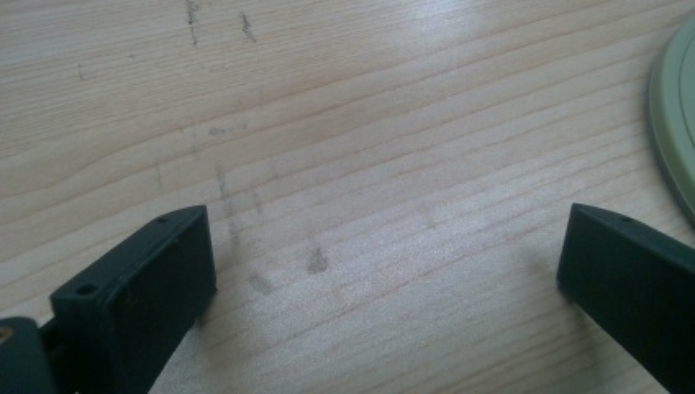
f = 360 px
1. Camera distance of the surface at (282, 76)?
13.2 cm
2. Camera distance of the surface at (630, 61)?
13.5 cm
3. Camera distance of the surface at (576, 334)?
9.3 cm
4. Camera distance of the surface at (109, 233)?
10.5 cm
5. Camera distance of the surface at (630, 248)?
6.4 cm
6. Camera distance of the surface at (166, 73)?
13.2 cm
